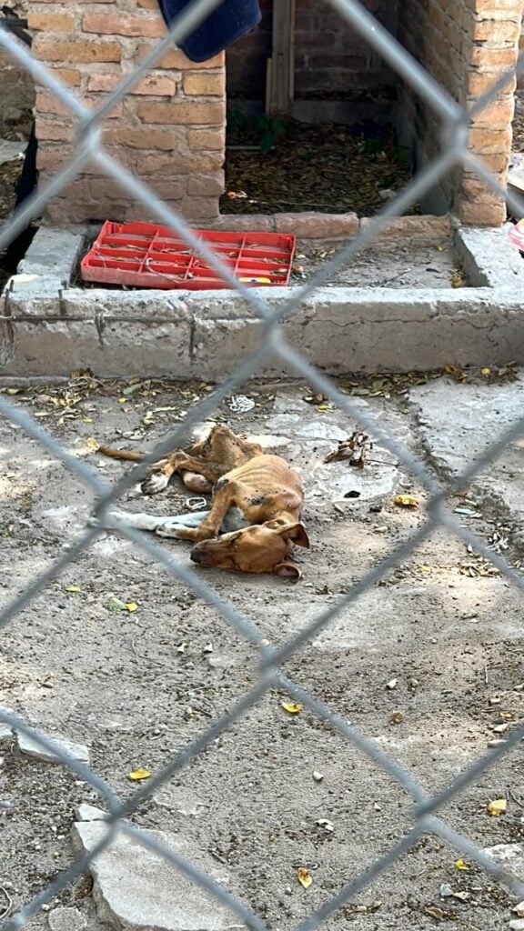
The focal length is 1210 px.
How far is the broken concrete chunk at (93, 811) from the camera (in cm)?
279.5
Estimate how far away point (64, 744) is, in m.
2.99
